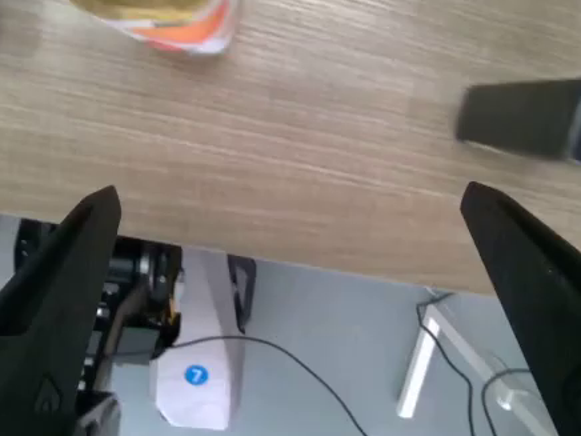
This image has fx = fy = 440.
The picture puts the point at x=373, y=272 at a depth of thirty centimetres.
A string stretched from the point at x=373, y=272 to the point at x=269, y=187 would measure nine centimetres.
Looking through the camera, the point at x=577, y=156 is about nineteen centimetres away.
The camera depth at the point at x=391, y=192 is twenty-eight centimetres.
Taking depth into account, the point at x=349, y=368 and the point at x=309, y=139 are one hundred three centimetres apart.
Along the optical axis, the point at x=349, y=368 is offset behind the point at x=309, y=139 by ninety-two centimetres.
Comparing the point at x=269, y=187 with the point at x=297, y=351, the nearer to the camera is the point at x=269, y=187.
